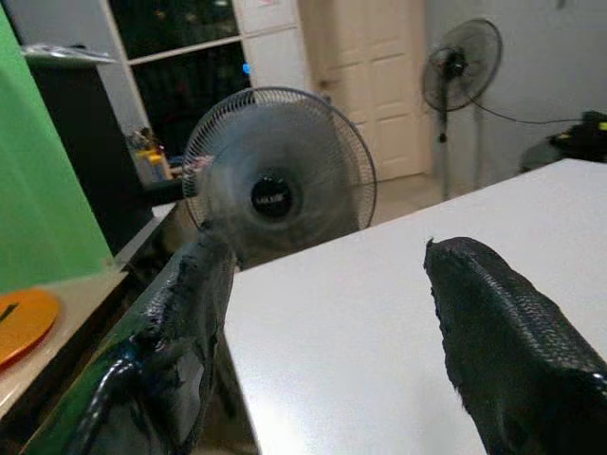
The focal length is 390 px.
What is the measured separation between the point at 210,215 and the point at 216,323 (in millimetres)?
870

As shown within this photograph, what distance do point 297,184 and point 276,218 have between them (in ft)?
0.298

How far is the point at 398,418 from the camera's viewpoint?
27.8 centimetres

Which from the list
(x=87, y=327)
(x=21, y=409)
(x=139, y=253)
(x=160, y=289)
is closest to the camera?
(x=160, y=289)

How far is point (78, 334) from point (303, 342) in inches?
13.55

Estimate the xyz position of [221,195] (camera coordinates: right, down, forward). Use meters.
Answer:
(-0.190, -0.064, 0.894)

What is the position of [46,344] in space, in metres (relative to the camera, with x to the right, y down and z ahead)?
(-0.345, 0.163, 0.514)

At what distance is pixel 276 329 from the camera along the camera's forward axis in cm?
41.7

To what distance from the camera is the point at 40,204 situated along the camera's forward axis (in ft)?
2.128

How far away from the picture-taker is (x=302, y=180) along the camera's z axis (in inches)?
33.26

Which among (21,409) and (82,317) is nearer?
(21,409)

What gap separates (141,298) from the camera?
69mm

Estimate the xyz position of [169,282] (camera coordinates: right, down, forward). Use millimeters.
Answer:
(-25, 11, 72)

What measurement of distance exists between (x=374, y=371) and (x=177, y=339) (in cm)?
29.7

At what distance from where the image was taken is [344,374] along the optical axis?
13.07 inches

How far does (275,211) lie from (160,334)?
0.797m

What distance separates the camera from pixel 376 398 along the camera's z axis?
30.1 centimetres

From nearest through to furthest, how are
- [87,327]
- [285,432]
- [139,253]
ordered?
1. [285,432]
2. [87,327]
3. [139,253]

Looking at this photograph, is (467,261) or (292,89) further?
(292,89)

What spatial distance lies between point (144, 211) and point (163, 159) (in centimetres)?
21.4

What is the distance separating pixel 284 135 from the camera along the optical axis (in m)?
0.834

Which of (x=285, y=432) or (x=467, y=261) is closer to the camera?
(x=467, y=261)

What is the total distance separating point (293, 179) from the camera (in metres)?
0.845
